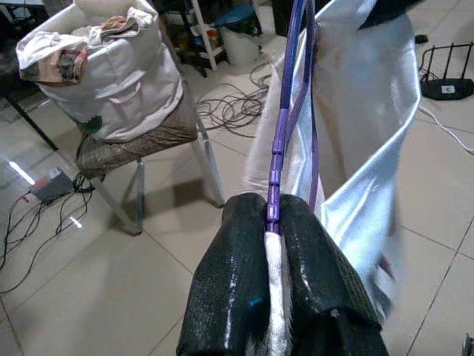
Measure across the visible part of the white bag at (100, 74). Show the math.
True size ~ 34.1 cm
Opposite edges: (58, 105), (159, 32)
Size in pixels = sqrt((159 - 58)**2 + (105 - 32)**2) = 125 px
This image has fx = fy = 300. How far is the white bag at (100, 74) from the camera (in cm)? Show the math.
Depth = focal length * true size / size in pixels = 300 * 34.1 / 125 = 81.8 cm
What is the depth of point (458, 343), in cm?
74.9
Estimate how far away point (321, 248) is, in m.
0.067
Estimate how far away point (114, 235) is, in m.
1.172
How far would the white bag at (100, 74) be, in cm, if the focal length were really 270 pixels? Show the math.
Depth = focal length * true size / size in pixels = 270 * 34.1 / 125 = 73.7 cm
